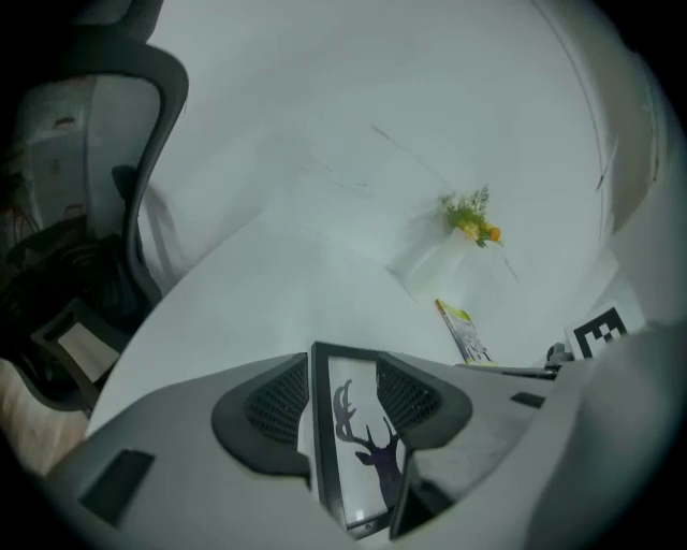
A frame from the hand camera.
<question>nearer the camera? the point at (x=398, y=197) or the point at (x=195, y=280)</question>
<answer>The point at (x=195, y=280)</answer>
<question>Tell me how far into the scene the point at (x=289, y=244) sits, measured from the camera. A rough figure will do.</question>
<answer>About 35 centimeters</answer>
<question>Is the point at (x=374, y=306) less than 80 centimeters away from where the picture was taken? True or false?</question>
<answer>True</answer>
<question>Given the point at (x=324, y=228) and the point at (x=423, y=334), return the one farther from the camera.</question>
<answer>The point at (x=324, y=228)</answer>
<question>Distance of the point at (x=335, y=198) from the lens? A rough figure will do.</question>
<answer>About 40 centimeters</answer>
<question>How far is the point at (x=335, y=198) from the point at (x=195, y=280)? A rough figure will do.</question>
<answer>About 35 centimeters</answer>
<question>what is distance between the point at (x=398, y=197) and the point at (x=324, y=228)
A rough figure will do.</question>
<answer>About 22 centimeters</answer>
